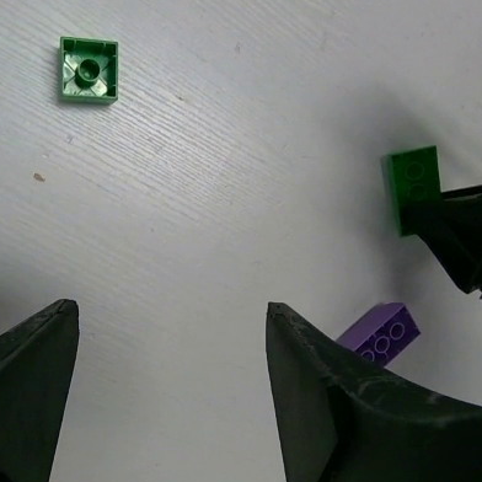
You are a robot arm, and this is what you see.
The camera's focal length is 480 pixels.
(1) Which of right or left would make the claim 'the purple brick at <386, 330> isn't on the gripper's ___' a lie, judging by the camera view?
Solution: right
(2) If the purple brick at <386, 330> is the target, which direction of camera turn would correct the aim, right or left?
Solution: right
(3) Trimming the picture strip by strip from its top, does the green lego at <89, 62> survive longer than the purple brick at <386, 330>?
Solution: no
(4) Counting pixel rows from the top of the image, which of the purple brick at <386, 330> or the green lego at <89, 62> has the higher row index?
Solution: the purple brick
